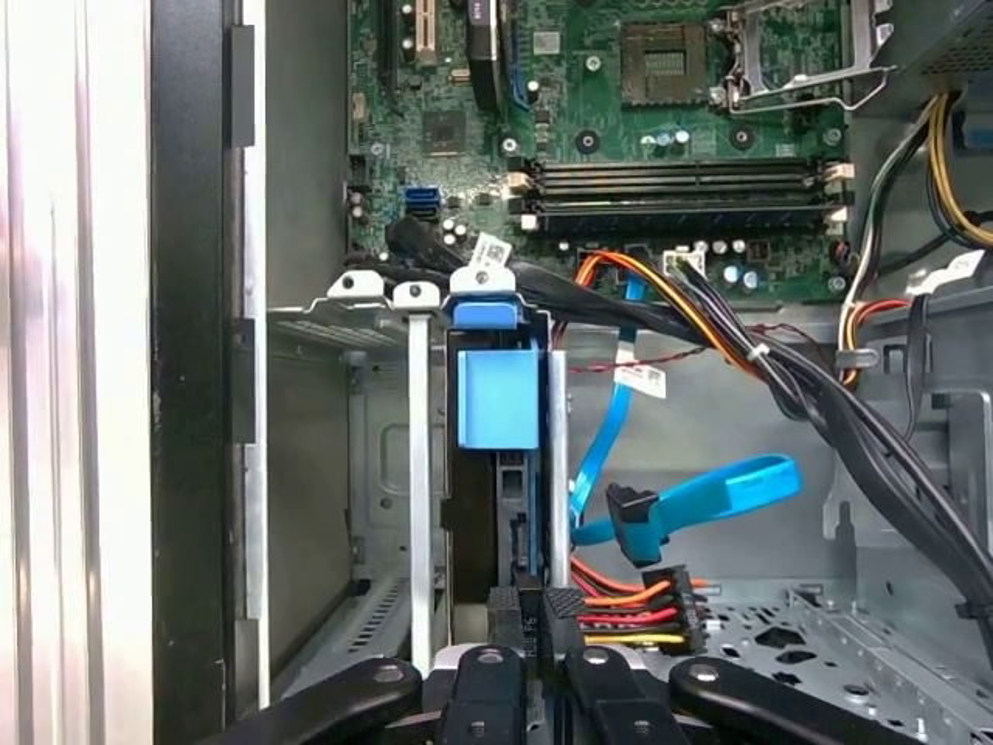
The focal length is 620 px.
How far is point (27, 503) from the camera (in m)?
0.34
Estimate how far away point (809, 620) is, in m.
0.28
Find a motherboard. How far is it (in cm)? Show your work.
Pixel: (560, 128)
Opposite edges: (351, 148), (846, 152)
Size in the image = √((846 − 351)² + (152 − 148)²) = 495 px
Actual size ≈ 24.2 cm
Depth = focal length × actual size / size in the image = 620 × 24.2 / 495 = 30.3 cm
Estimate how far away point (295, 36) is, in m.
0.23
